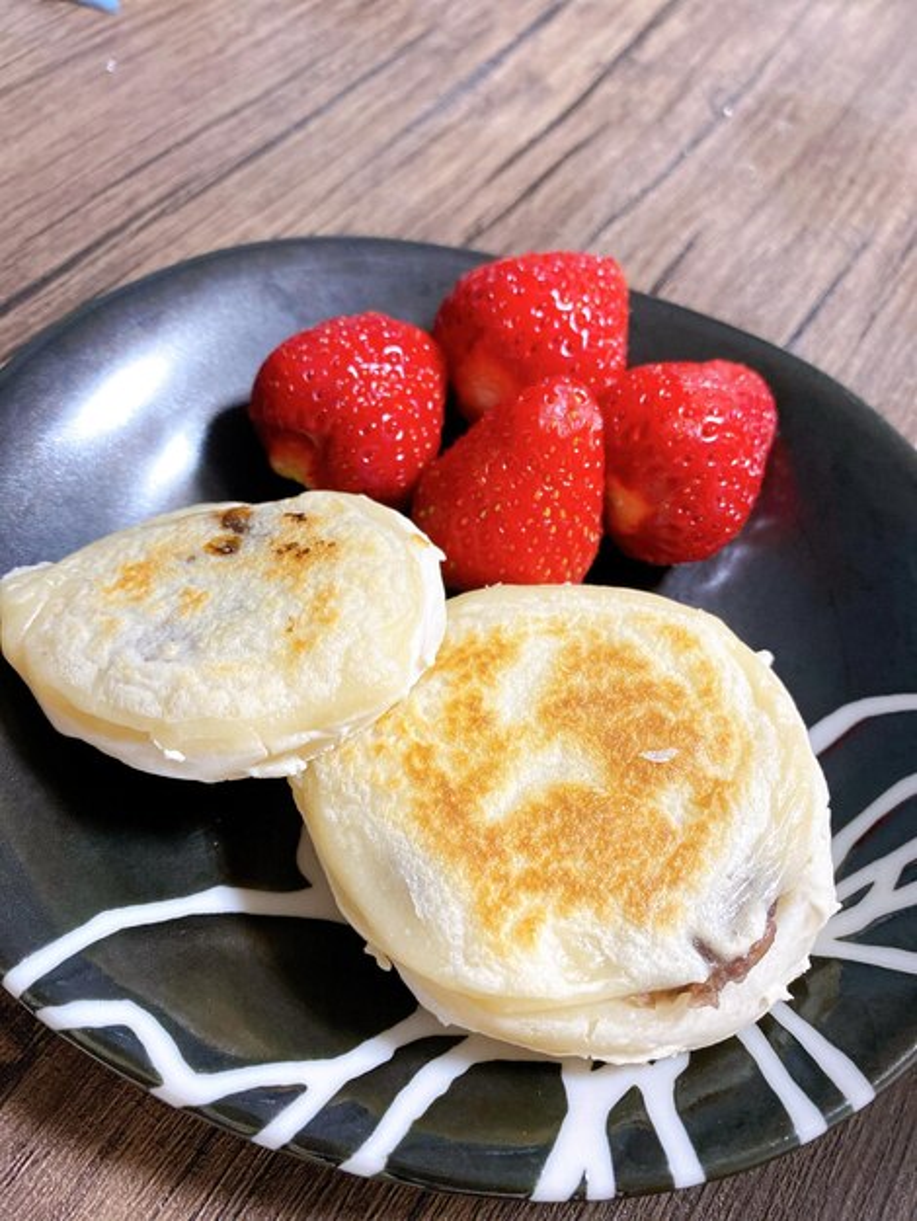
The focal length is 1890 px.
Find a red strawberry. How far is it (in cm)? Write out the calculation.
Location: (519, 492)
Endpoints: (453, 588), (586, 391)
Apparent size = √((586 - 453)² + (588 - 391)²) = 238 px
True size ≈ 4.1 cm
Depth = focal length × true size / apparent size = 1890 × 4.1 / 238 = 32.6 cm
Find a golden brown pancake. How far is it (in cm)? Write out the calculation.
Location: (582, 826)
Endpoints: (309, 771), (828, 880)
Apparent size = √((828 - 309)² + (880 - 771)²) = 530 px
True size ≈ 8.0 cm
Depth = focal length × true size / apparent size = 1890 × 8.0 / 530 = 28.5 cm
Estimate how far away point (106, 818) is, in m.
0.29
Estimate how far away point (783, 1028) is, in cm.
28.6
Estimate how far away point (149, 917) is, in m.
0.29
